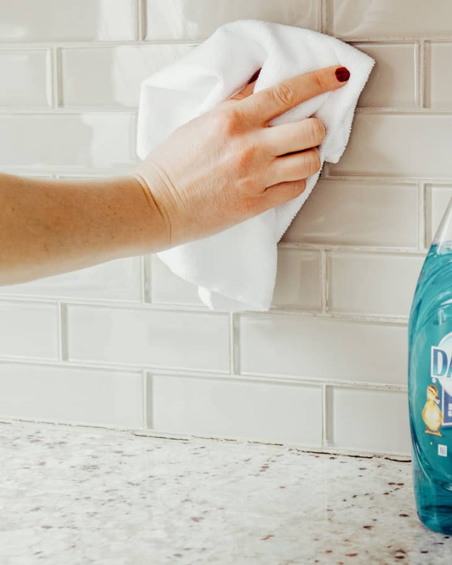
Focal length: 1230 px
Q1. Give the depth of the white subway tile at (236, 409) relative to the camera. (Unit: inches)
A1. 43.2 in

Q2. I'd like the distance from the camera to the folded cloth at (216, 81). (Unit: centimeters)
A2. 100.1 cm

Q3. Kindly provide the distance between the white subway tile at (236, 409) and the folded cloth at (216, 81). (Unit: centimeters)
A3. 29.3 cm

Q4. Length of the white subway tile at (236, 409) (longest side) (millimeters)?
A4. 154 mm

